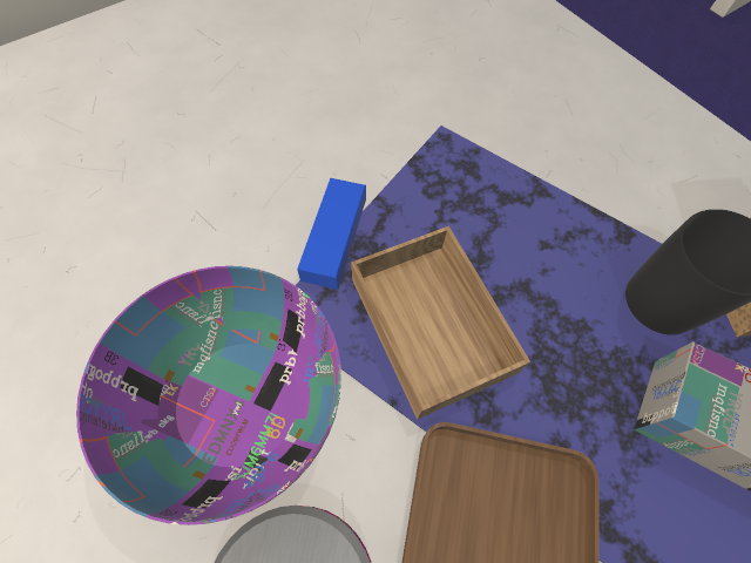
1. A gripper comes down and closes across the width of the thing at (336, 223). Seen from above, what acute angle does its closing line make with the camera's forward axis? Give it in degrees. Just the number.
76
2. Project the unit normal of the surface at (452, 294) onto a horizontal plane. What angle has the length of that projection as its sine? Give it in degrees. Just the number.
0
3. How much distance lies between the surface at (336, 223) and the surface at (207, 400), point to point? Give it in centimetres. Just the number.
14.6
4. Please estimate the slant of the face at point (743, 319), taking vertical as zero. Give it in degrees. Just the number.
0
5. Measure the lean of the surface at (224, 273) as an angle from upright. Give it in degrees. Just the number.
7
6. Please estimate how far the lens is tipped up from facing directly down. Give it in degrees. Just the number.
26
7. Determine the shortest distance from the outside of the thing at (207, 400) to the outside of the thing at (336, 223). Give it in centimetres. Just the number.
3.3
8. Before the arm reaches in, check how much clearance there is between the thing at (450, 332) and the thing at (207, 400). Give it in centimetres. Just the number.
3.7
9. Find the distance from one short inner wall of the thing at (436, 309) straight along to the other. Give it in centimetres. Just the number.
10.1
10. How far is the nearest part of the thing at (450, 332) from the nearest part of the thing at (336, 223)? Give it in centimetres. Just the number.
0.8
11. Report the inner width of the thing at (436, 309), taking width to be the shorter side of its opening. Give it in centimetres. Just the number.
6.8
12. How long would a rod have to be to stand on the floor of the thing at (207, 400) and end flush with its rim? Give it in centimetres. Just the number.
5.5
